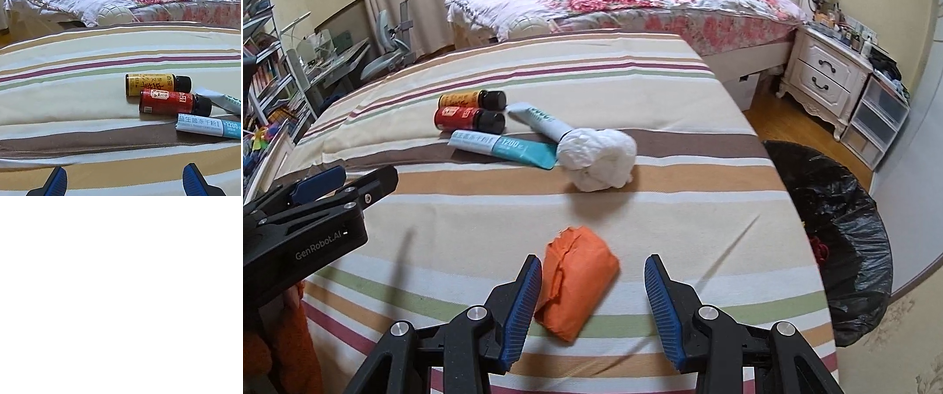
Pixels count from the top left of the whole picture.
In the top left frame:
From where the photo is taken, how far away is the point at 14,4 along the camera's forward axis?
1.280 metres

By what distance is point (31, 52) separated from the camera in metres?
0.322

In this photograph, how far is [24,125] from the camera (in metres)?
0.192

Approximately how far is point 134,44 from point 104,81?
0.106m

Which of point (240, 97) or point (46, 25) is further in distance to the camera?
point (46, 25)

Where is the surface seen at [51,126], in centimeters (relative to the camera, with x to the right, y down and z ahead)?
(-7.0, 2.7, 19.0)

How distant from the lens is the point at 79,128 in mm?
186

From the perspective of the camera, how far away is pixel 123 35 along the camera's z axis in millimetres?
342

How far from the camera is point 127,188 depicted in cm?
14.0

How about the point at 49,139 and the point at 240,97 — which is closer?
the point at 49,139

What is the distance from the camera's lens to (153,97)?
0.604 feet

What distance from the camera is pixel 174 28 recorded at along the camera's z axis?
363 millimetres

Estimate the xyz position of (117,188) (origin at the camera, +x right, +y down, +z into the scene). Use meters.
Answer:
(-0.003, 0.068, 0.140)

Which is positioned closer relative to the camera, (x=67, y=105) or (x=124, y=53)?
(x=67, y=105)

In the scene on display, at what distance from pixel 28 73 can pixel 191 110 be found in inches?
8.90

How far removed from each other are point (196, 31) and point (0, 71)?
0.359 meters

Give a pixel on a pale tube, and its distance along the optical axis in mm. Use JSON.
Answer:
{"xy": [234, 105], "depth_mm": 186}

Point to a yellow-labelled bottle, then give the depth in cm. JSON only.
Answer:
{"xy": [155, 85], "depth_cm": 20.5}

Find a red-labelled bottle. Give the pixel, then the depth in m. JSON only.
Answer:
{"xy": [173, 102], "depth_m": 0.181}

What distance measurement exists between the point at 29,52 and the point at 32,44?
0.109ft
